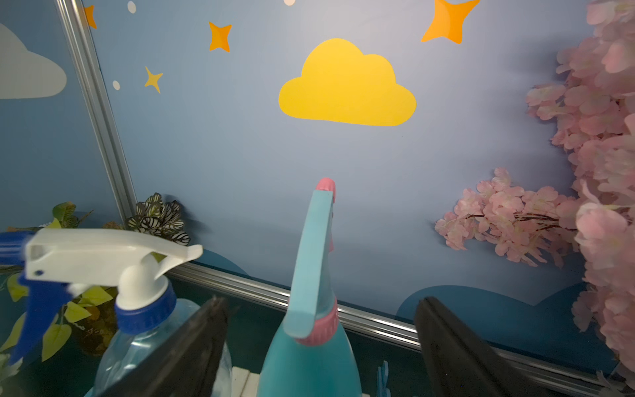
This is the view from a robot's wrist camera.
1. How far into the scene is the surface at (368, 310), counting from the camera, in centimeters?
Close to 56.3 centimeters.
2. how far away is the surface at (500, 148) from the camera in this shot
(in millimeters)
I'd say 369 millimeters.
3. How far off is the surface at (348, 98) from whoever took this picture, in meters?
0.409 meters or so.
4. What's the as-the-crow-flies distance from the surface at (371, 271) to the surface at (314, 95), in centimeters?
The distance is about 38.3 centimeters.
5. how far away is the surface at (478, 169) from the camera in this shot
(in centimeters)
38.9 centimeters, roughly.
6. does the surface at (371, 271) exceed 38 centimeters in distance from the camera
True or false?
True.
